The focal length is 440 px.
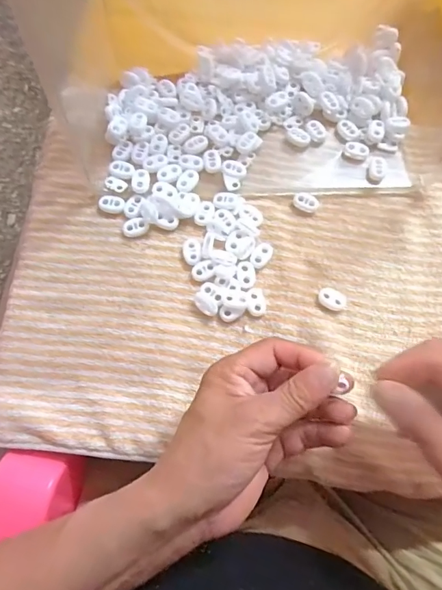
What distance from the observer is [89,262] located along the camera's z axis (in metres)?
0.37

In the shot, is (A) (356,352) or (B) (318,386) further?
(A) (356,352)

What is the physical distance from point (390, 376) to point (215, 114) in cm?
27.6

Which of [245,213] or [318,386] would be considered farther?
[245,213]

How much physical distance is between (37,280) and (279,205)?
8.43 inches

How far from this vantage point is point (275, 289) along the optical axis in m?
0.36

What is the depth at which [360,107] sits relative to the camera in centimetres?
39.8

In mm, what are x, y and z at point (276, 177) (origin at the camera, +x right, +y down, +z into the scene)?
(50, -104, 390)

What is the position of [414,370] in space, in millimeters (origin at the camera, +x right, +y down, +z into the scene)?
(110, 43, 250)

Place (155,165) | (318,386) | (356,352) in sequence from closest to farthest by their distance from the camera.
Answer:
(318,386) → (356,352) → (155,165)

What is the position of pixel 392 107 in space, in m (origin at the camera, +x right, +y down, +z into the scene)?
(0.153, -0.167, 0.391)

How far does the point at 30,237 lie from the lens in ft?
1.23

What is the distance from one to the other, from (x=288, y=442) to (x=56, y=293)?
0.22 meters

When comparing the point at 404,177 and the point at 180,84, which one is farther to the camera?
the point at 180,84

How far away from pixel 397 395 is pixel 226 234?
18.8 centimetres

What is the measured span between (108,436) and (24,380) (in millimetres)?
79

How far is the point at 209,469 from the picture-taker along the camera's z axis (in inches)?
9.53

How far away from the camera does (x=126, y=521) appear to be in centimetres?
24.9

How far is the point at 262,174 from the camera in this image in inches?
15.34

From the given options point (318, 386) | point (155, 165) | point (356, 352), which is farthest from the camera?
point (155, 165)

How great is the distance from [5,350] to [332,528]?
30.6 cm

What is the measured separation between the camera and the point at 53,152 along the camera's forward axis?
1.353 feet

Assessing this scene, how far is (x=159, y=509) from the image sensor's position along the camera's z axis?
24.4 cm
